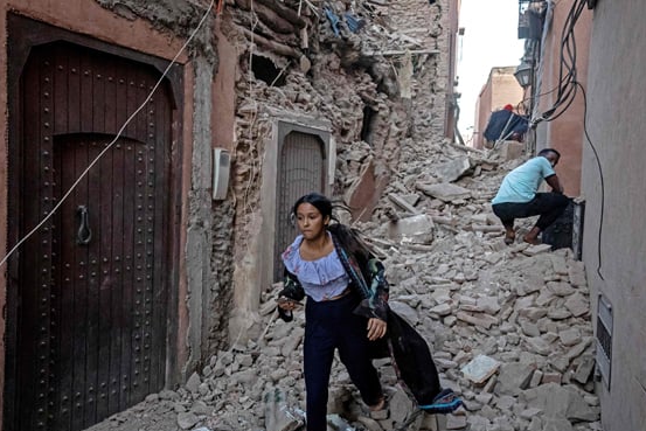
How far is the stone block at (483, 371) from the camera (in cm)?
420.7
